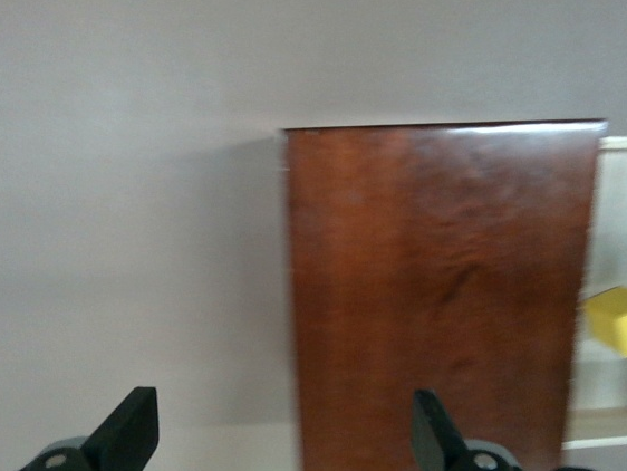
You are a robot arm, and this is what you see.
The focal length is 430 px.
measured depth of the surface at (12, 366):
23.5 inches.
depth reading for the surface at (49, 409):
24.1 inches.
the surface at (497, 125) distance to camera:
13.6 inches.
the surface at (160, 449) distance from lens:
24.9 inches.
